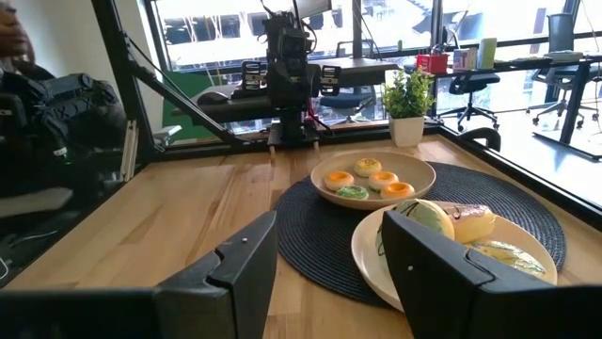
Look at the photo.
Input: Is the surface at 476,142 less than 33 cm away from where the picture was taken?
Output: nope
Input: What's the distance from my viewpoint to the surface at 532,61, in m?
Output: ~2.368 m
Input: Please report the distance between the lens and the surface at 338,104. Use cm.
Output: ~320.5 cm
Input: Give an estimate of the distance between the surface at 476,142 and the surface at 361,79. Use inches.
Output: ~20.0 in
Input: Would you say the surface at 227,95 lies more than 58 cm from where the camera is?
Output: yep
